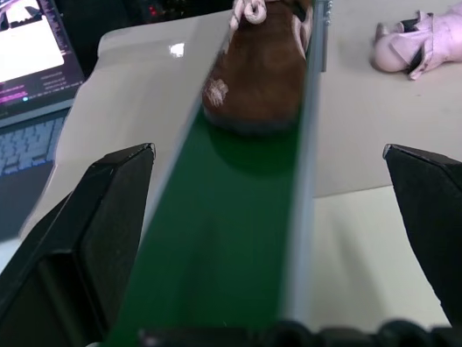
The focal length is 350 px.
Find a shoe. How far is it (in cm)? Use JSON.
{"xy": [255, 83], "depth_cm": 20.9}
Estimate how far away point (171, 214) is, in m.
0.176
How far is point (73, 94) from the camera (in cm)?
48.6
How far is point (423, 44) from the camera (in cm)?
34.1
